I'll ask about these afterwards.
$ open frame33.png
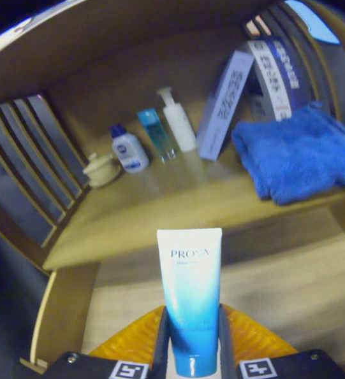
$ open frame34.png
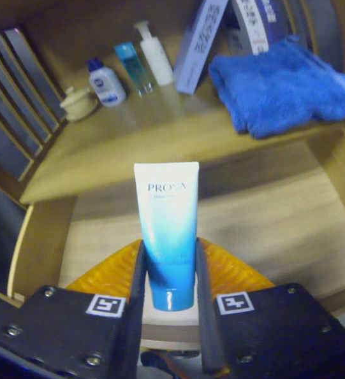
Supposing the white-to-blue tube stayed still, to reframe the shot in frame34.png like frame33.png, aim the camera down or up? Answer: up
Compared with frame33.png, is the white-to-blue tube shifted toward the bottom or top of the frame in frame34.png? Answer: top
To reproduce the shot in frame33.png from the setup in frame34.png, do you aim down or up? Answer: up
